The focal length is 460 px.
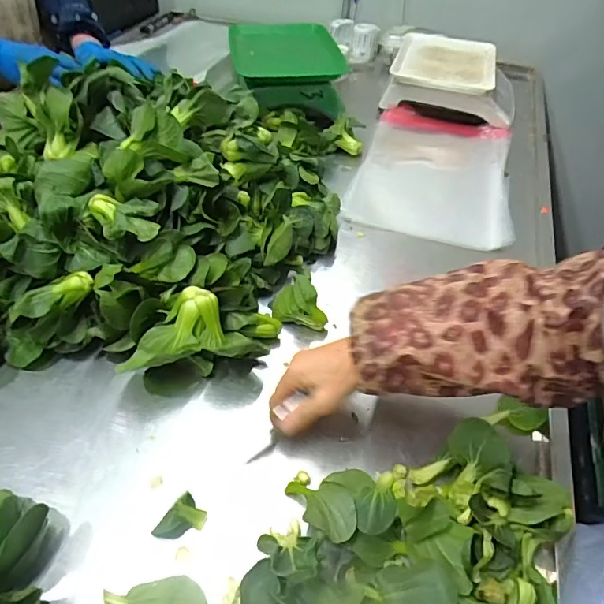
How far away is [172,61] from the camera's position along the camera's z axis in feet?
3.94

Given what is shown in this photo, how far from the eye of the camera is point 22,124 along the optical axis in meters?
0.59

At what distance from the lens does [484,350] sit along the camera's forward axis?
392 mm

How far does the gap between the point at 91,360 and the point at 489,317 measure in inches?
17.00

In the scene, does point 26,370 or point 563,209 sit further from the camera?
point 563,209

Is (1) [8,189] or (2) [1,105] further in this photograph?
(2) [1,105]

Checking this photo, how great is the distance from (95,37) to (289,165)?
53.0 centimetres

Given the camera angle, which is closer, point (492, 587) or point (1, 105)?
point (492, 587)

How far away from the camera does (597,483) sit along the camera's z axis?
1165 millimetres

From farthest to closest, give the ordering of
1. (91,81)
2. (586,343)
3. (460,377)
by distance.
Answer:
(91,81), (460,377), (586,343)

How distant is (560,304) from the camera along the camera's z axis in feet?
1.17

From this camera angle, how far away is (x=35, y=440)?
0.46 meters

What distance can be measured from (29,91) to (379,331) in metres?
0.53

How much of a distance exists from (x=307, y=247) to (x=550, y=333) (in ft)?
1.21

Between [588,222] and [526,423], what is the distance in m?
1.39

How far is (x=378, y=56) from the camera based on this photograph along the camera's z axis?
3.834 ft

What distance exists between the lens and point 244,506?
436 millimetres

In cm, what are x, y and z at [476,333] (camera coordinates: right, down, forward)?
(14.8, 2.7, 38.9)

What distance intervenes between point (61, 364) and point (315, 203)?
0.39 metres

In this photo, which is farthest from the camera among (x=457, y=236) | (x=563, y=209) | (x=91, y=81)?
(x=563, y=209)

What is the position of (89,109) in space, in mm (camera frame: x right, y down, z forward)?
(-261, -236, 563)

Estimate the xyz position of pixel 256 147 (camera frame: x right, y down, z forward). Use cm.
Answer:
(-6.5, -22.3, 65.9)

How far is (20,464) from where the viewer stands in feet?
1.46
